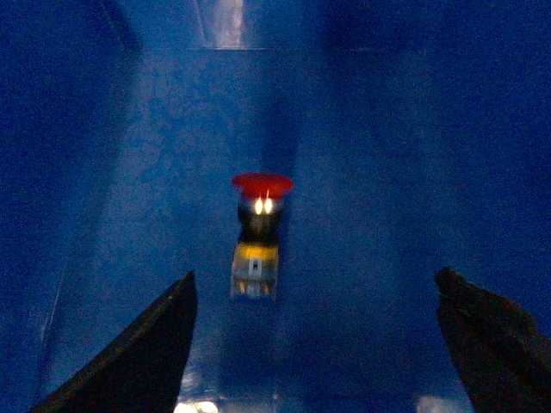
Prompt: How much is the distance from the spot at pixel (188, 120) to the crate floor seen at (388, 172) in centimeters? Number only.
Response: 19.5

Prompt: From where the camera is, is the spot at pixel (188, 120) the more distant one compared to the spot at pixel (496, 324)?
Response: yes

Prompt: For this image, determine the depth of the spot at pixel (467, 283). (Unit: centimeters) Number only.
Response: 9.1

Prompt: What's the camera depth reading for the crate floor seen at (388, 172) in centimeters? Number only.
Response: 31.2

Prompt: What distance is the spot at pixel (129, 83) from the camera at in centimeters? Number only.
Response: 35.2

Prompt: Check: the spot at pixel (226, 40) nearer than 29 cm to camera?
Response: no

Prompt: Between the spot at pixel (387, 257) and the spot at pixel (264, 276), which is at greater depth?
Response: spot at pixel (387, 257)

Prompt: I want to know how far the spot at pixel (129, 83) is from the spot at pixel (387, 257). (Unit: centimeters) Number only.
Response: 30.1

